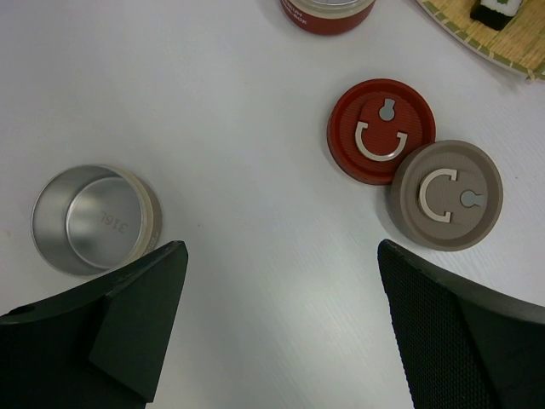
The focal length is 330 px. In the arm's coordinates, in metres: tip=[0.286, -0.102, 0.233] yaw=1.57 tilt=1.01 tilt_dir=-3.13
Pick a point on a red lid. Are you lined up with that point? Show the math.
Red lid: at (381, 119)
Spot straight below the gripper: (285, 251)
Gap right in the picture ≈ 0.105 m
Gap up in the picture ≈ 0.142 m
Picture right, in the arm's axes = (cos(yaw), sin(yaw)) = (cos(1.57), sin(1.57)) = (0.001, 1.000)
Picture up, in the arm's axes = (-sin(yaw), cos(yaw)) = (-1.000, 0.001)
Move = gap right · picture right + gap up · picture up = 0.105 · (0.001, 1.000) + 0.142 · (-1.000, 0.001) = (-0.142, 0.105) m
Goal = tip + move = (0.286, -0.102) + (-0.142, 0.105) = (0.144, 0.003) m
Length of the move = √((-0.142)² + 0.105²) = 0.177 m
Lined up (within 0.02 m)? 0.177 ≥ 0.02, so no
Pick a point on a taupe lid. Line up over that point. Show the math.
Taupe lid: at (447, 191)
Spot straight below the gripper: (285, 251)
Gap right in the picture ≈ 0.168 m
Gap up in the picture ≈ 0.061 m
Picture right, in the arm's axes = (cos(yaw), sin(yaw)) = (cos(1.57), sin(1.57)) = (0.001, 1.000)
Picture up, in the arm's axes = (-sin(yaw), cos(yaw)) = (-1.000, 0.001)
Move = gap right · picture right + gap up · picture up = 0.168 · (0.001, 1.000) + 0.061 · (-1.000, 0.001) = (-0.061, 0.168) m
Goal = tip + move = (0.286, -0.102) + (-0.061, 0.168) = (0.225, 0.066) m
Length of the move = √((-0.061)² + 0.168²) = 0.179 m
Lined up to begin with (within 0.02 m)? 0.179 ≥ 0.02, so no
